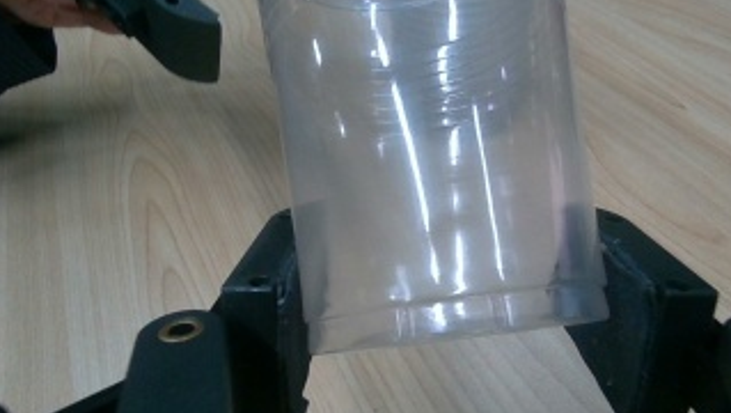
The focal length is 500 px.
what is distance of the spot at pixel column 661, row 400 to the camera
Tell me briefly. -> Close to 7.2 cm.
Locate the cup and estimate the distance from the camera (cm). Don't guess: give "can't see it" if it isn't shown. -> column 429, row 141, 7.5 cm
